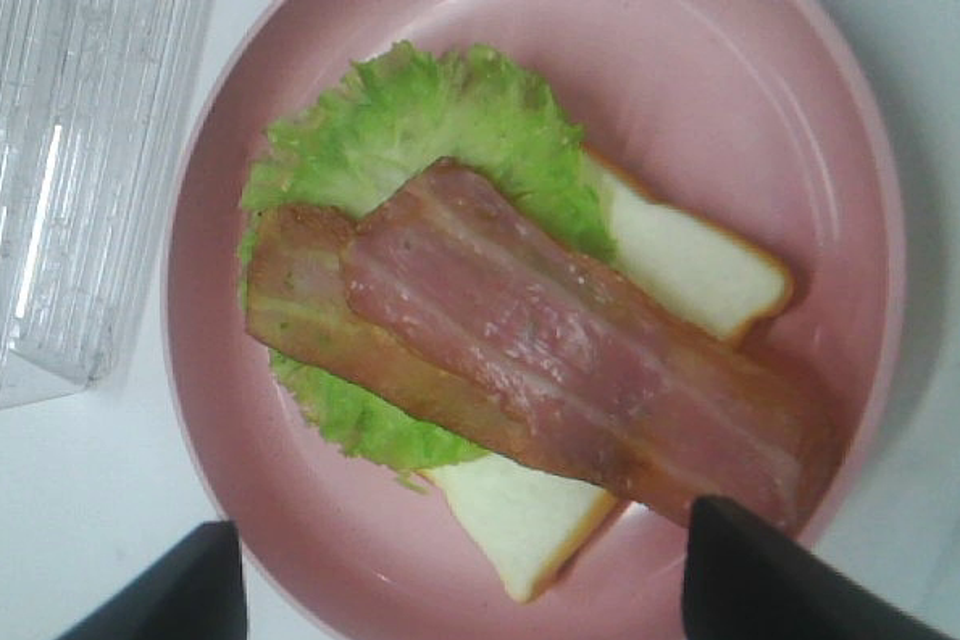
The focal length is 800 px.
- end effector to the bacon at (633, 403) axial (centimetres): 7.1
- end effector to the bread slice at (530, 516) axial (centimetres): 8.0
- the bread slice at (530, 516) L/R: right
